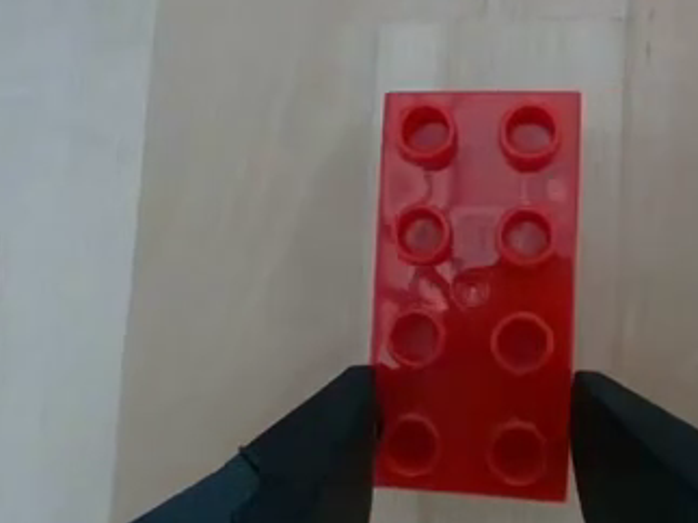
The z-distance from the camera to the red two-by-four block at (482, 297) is 10.2 cm.
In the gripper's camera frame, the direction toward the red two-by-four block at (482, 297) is up.
